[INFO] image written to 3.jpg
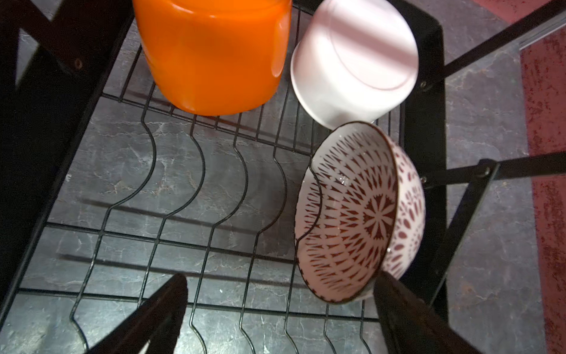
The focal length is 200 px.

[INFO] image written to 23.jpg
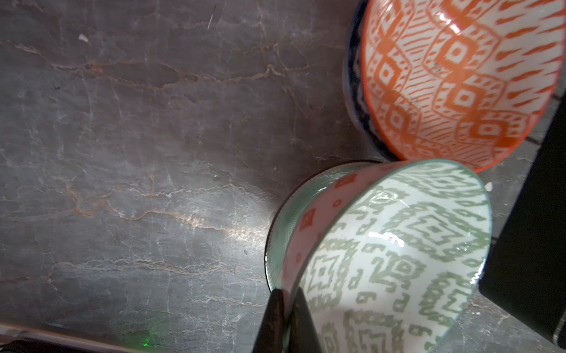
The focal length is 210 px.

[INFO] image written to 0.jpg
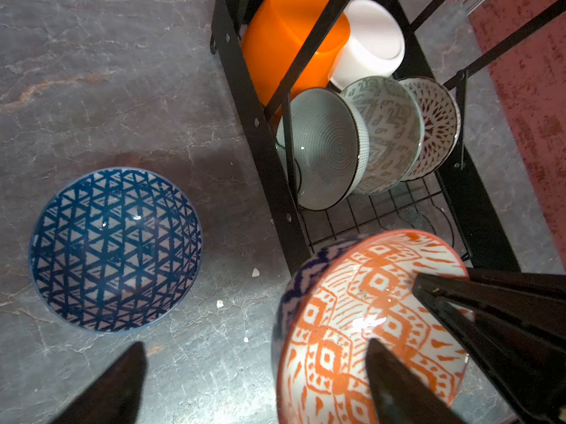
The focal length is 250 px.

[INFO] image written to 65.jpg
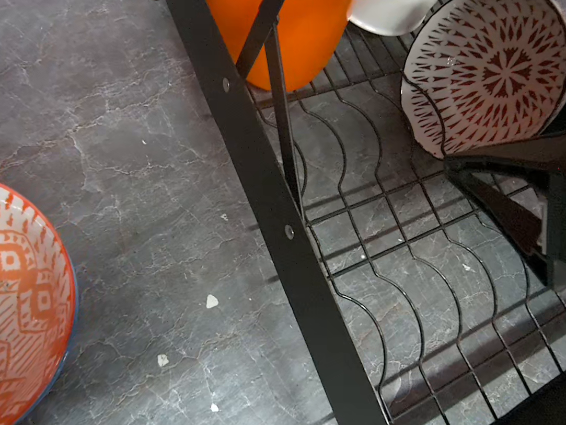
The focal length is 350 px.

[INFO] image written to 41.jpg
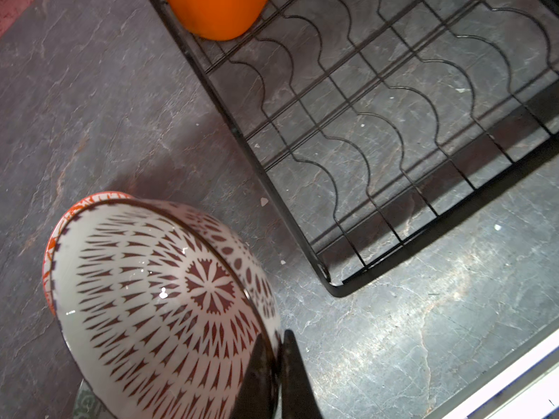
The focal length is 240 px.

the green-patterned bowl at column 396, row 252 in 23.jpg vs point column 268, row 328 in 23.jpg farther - The green-patterned bowl at column 396, row 252 in 23.jpg
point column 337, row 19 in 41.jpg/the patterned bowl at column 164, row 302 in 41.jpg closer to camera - The patterned bowl at column 164, row 302 in 41.jpg
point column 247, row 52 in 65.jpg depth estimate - 0.21 m
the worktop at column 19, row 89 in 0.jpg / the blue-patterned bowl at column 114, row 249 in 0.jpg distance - 0.18 m
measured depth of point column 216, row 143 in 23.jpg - 0.17 m
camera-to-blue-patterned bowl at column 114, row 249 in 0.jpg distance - 0.21 m
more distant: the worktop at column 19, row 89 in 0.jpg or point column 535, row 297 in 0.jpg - The worktop at column 19, row 89 in 0.jpg
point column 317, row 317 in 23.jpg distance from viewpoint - 0.12 m
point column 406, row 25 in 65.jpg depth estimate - 0.35 m
